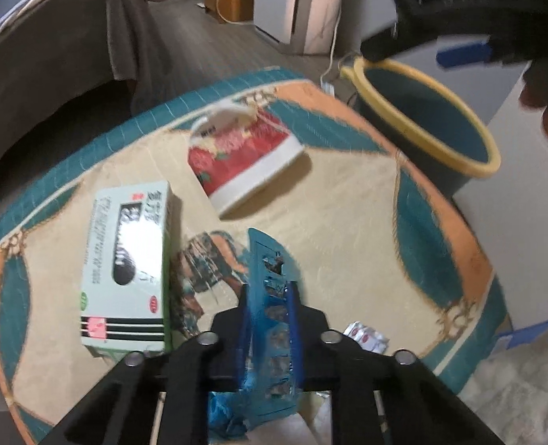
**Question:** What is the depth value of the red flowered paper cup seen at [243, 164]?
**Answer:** 191 mm

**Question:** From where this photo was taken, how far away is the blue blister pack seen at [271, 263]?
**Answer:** 128 mm

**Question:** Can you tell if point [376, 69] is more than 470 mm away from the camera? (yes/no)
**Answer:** No

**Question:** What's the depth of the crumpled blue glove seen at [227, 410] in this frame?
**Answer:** 102 mm

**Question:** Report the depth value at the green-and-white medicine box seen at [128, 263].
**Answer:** 146 mm

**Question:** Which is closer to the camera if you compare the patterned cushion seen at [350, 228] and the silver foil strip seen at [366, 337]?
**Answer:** The silver foil strip

